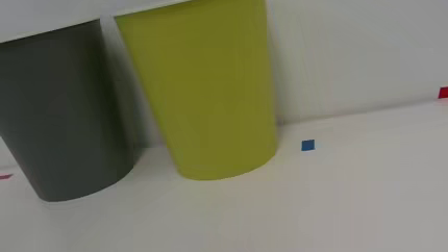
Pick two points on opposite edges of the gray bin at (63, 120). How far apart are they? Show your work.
Actual span ≈ 22.4 cm
Edges: (34, 36), (92, 193)
Span in the image = sqrt((92 - 34)^2 + (193 - 36)^2) = 167 px
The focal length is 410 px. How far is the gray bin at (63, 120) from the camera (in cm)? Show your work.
Depth = focal length * actual span / span in the image = 410 * 22.4 / 167 = 55.0 cm
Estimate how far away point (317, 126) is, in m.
0.665
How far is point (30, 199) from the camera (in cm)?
62.8
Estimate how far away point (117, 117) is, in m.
0.615
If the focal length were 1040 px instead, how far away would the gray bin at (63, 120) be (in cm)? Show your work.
Depth = focal length * actual span / span in the image = 1040 * 22.4 / 167 = 139.5 cm
